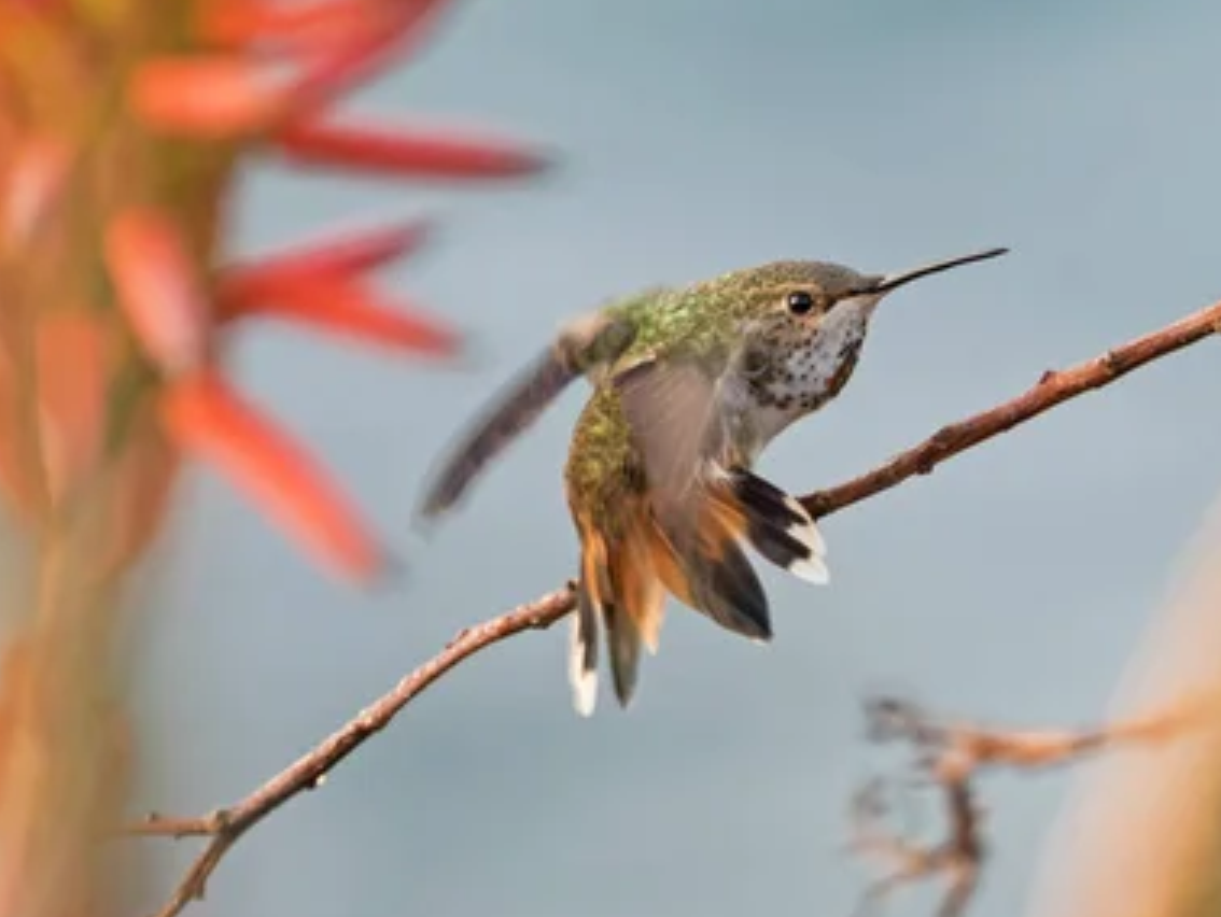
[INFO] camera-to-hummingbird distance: 49.3 cm
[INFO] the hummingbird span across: 4.8 cm
